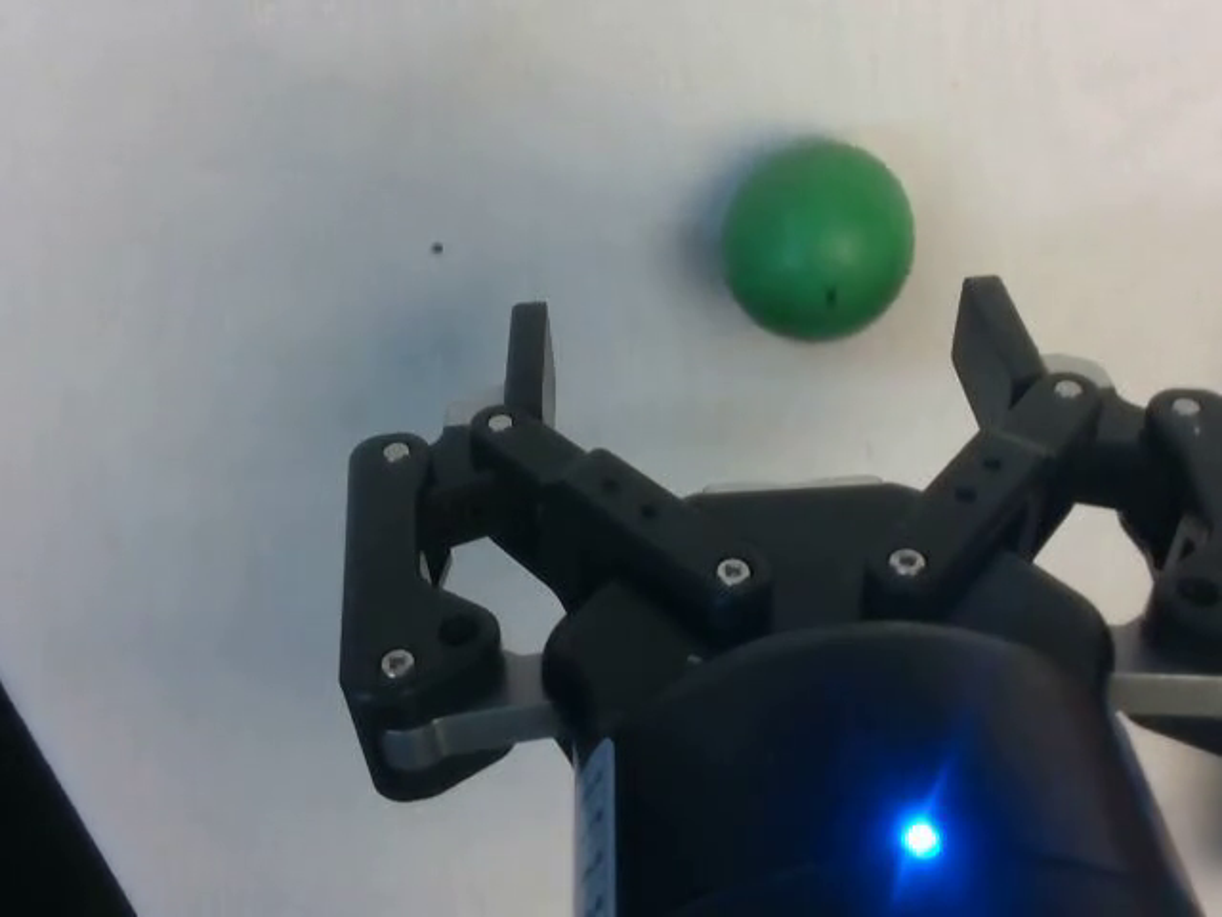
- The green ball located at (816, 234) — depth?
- It's about 24.3cm away.
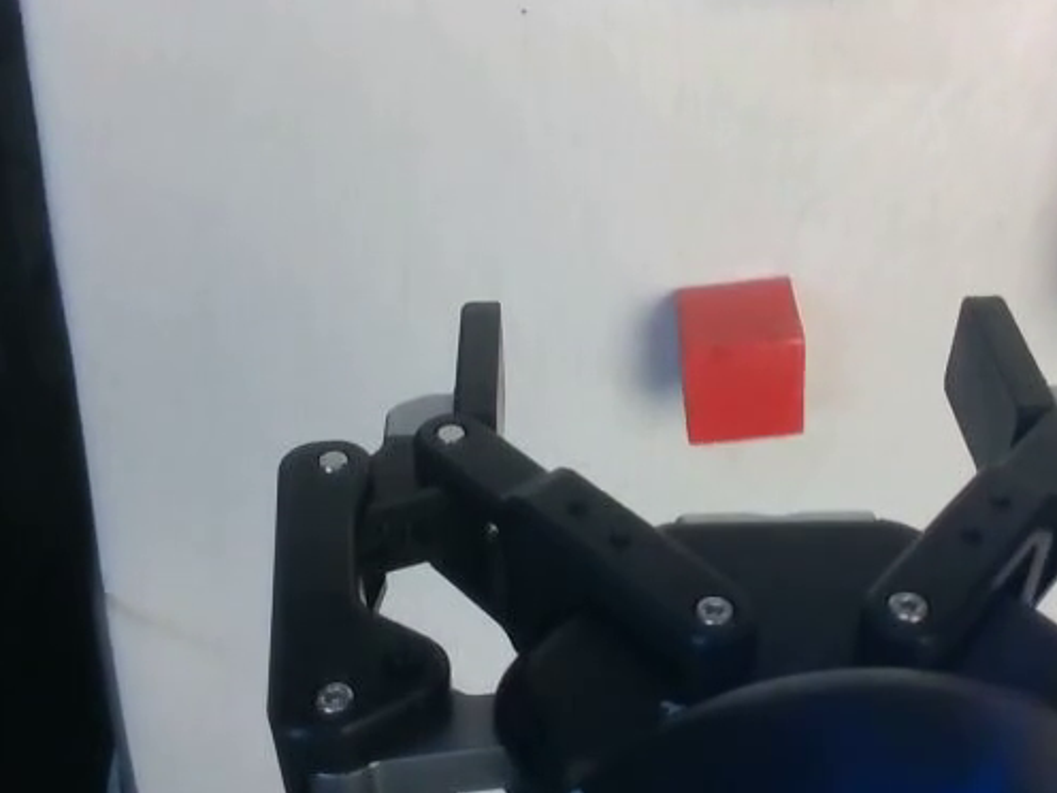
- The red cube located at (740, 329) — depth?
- It's about 53.2cm away.
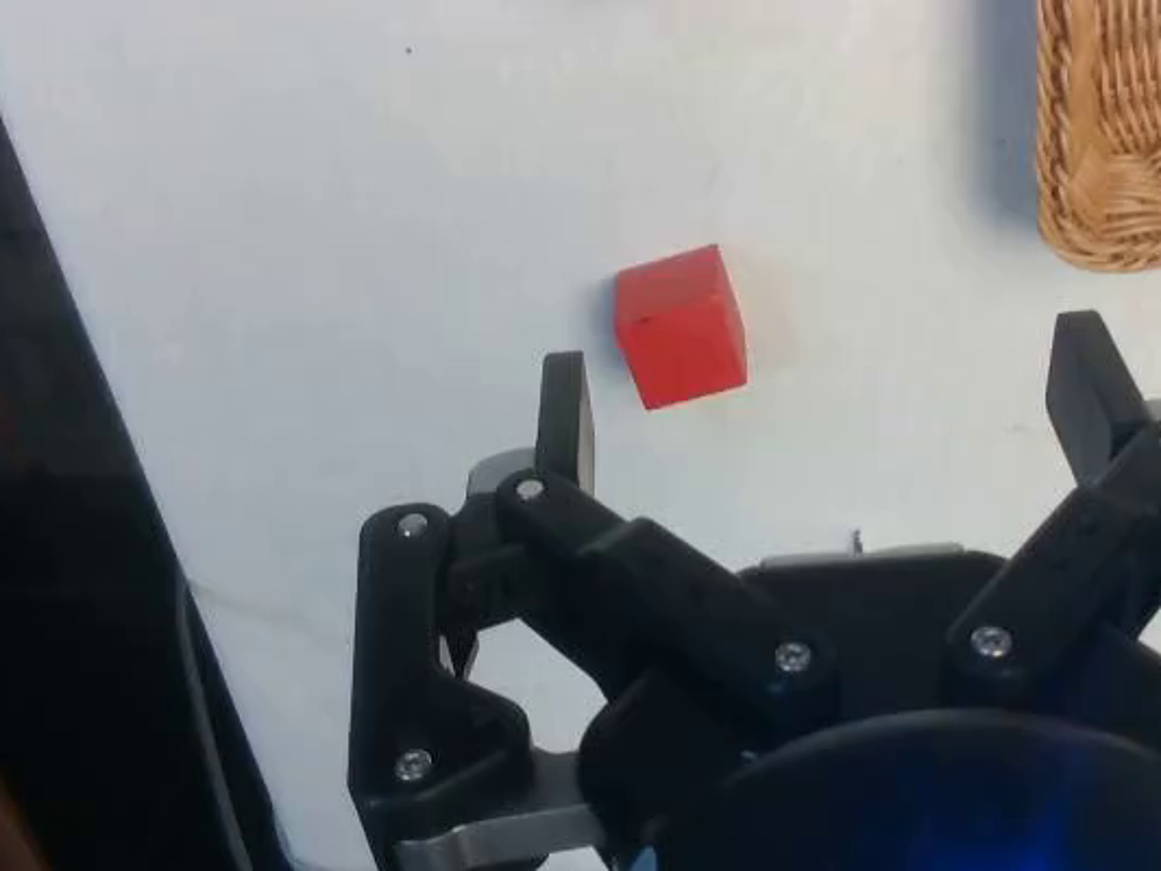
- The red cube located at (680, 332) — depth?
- It's about 58.7cm away.
